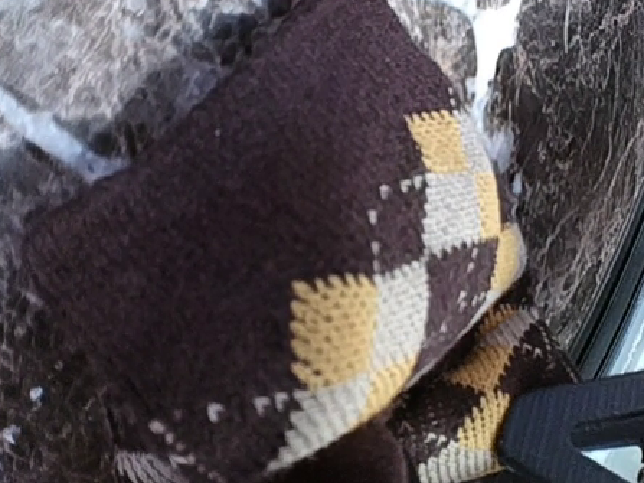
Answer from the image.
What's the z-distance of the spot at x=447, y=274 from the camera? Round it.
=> Close to 7 centimeters.
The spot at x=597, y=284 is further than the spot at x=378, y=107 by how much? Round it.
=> I'd say 9 centimeters.
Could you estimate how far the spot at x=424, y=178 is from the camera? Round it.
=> It's 7 centimeters away.
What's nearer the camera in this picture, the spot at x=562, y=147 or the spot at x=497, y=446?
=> The spot at x=497, y=446 is closer to the camera.
